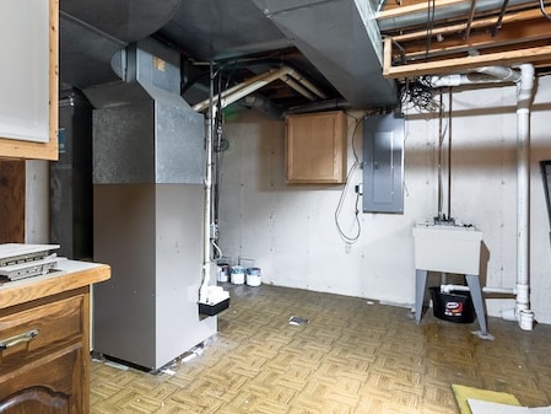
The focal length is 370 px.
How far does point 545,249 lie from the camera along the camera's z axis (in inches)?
153

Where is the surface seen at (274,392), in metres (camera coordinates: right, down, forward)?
(-0.02, 1.14, 2.35)

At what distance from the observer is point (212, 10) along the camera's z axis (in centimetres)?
214

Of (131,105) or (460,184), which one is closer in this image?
(131,105)

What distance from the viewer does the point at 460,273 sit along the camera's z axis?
11.8 ft

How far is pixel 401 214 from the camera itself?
4.29 metres

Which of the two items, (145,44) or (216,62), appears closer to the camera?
(145,44)

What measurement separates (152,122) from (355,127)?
9.11ft

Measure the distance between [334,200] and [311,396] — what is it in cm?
259

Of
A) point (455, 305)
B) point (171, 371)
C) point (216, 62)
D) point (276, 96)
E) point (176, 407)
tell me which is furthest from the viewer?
point (276, 96)

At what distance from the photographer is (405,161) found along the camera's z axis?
4234mm

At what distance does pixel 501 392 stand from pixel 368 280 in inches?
77.5

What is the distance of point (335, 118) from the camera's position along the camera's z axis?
14.0 feet

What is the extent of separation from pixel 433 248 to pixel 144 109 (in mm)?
2815

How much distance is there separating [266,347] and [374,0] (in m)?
2.52

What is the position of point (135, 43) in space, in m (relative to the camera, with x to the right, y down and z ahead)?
(-0.92, -1.07, 2.25)

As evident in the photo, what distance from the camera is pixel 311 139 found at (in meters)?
4.40

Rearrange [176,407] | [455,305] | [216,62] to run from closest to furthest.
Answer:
[176,407]
[216,62]
[455,305]

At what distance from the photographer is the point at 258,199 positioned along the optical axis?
16.4 ft

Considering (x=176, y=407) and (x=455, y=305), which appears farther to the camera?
(x=455, y=305)

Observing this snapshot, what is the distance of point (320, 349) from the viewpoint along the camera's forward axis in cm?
302

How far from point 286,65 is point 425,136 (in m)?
1.84

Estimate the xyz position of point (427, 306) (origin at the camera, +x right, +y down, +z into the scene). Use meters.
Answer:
(1.55, 1.02, 4.12)
